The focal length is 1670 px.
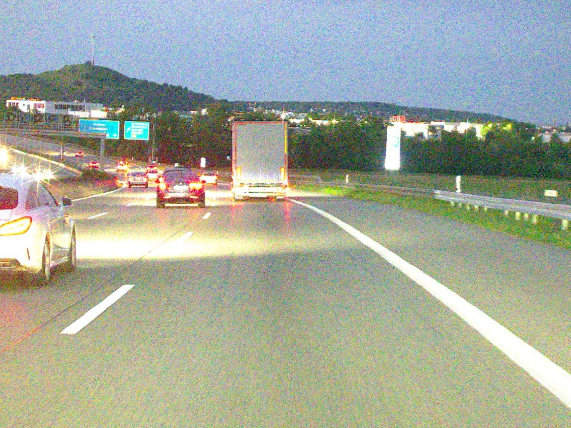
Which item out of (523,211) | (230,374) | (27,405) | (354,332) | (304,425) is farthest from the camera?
(523,211)

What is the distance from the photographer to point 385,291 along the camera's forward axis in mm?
20094

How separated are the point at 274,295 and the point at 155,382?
7902mm

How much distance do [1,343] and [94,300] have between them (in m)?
4.56

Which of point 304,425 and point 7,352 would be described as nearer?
point 304,425

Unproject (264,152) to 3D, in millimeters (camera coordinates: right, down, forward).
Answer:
(-978, -2854, 77982)

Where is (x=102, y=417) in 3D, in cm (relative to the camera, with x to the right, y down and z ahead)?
(-111, 123, 1024)

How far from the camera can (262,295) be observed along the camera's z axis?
64.7 feet

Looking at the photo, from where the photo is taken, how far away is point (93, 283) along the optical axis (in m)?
21.6

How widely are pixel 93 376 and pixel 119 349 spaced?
1.73 m

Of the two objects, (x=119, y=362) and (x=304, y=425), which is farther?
(x=119, y=362)

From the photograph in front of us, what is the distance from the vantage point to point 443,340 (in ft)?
48.2

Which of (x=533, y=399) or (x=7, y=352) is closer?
(x=533, y=399)

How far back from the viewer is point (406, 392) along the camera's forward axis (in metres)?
11.3

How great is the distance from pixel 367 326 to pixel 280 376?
12.8ft

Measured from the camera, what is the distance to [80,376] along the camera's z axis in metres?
12.1

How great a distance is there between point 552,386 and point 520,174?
140 ft

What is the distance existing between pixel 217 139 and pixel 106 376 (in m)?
66.0

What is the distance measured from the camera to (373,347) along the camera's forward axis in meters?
14.1

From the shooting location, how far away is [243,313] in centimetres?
1745

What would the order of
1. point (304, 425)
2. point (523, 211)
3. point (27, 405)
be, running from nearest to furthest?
point (304, 425) → point (27, 405) → point (523, 211)

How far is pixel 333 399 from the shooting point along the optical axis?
1096cm

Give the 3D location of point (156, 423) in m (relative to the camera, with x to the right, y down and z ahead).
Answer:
(-0.76, 1.23, 9.93)
